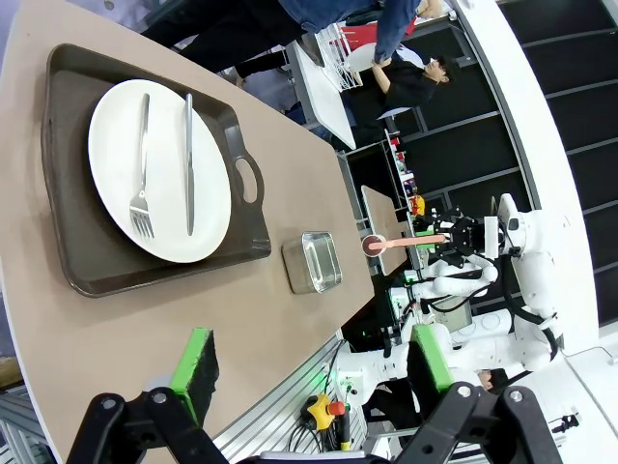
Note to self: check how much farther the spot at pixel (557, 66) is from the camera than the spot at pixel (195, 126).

9.8 feet

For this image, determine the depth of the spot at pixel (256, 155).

2.3 feet

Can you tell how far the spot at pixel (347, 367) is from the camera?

3.6 feet

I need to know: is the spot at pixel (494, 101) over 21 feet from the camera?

No

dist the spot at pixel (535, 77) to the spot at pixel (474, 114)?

3.5 feet

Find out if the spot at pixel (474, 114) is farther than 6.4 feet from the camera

Yes

